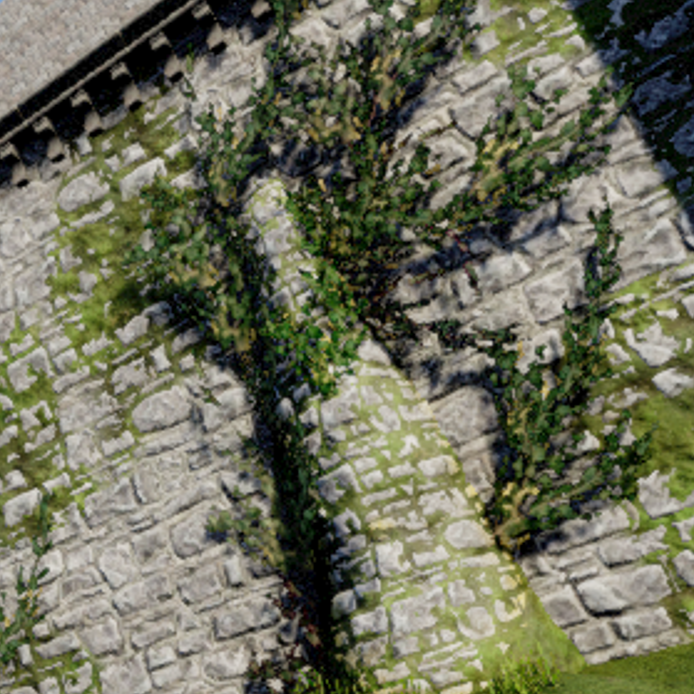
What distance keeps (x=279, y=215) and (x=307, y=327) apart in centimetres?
216

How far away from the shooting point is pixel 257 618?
1352cm

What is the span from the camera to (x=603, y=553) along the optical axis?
483 inches

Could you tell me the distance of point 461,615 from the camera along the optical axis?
37.9ft

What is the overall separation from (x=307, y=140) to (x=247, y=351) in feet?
12.5

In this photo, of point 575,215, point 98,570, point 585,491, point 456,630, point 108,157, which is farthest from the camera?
point 108,157

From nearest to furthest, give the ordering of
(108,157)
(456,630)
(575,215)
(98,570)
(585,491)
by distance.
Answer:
(456,630), (585,491), (575,215), (98,570), (108,157)

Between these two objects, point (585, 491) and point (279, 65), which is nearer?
point (585, 491)

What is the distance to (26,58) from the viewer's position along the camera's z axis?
1660 cm

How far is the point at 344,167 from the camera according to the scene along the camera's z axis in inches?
575

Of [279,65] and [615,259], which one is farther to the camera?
[279,65]

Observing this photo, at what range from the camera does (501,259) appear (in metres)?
13.5

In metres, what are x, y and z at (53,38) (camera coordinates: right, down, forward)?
(-6.12, -6.30, 16.46)

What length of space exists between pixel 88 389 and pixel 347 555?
21.3 feet

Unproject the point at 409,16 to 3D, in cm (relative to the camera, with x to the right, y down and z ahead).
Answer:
(89, -543, 1435)

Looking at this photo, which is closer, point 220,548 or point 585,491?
point 585,491

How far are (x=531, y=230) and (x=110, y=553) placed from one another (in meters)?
9.41

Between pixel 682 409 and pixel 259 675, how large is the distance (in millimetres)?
7824

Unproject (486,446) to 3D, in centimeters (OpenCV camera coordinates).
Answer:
(212, 164, 1303)

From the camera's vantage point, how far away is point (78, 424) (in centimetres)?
1527

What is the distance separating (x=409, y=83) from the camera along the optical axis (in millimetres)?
14549

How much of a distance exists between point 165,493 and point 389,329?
511 centimetres

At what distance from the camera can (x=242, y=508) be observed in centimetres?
1397
